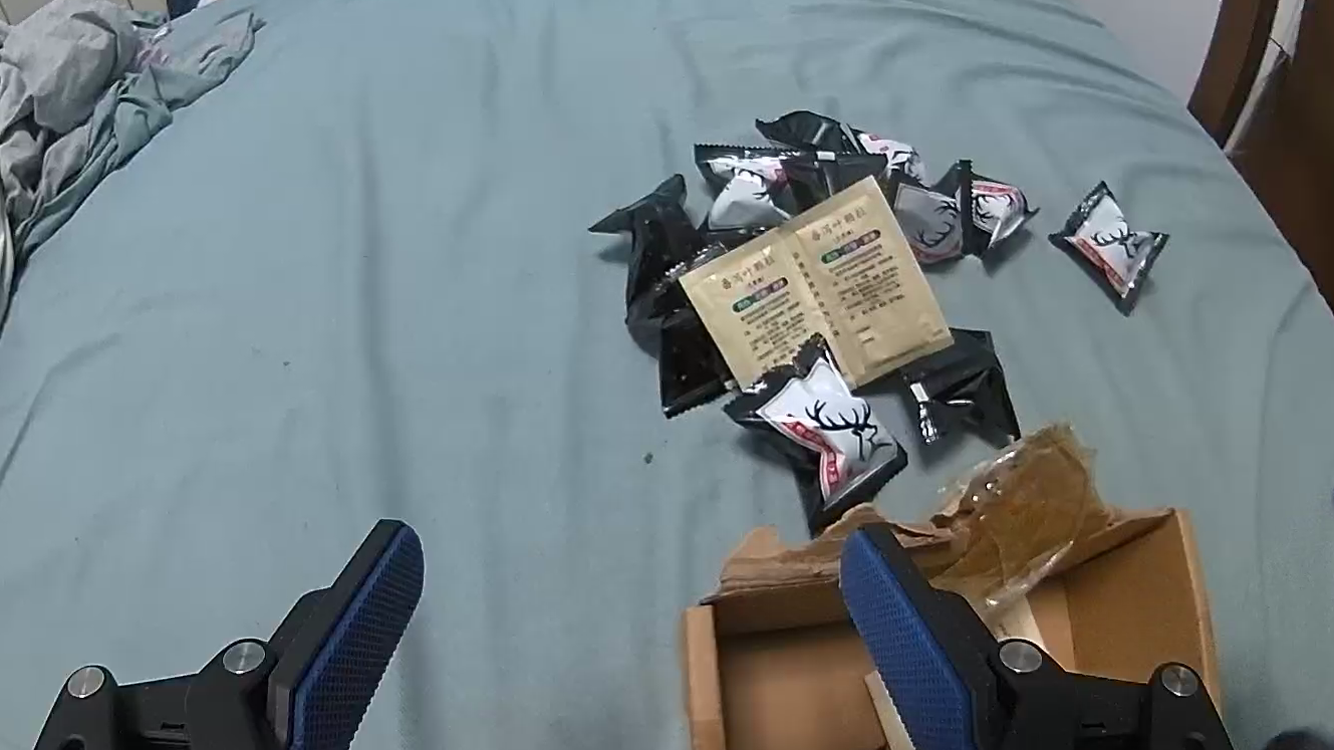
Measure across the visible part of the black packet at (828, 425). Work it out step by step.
True size ≈ 3.9 cm
Endpoints: (786, 457), (865, 399)
Size in pixels = √((865 - 786)² + (457 - 399)²) = 98 px
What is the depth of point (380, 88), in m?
0.434
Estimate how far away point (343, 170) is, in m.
0.373
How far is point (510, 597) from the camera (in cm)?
22.1
